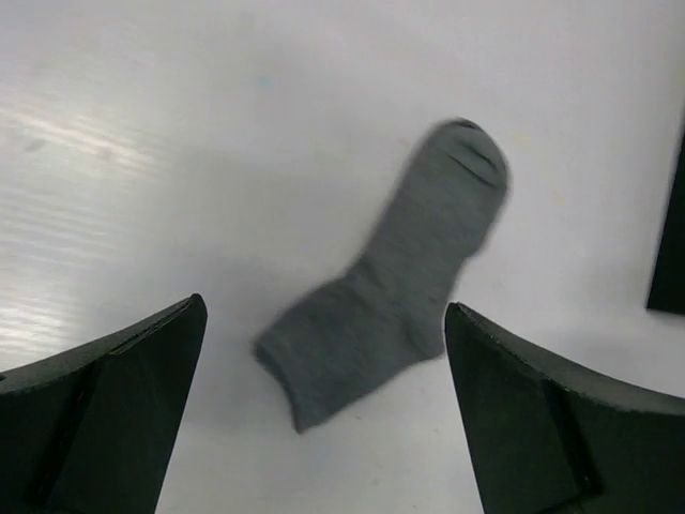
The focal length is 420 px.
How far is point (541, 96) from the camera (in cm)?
34.7
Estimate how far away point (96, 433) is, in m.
0.085
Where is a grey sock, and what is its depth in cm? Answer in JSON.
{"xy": [369, 323], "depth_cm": 29.3}
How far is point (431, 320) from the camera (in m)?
0.311
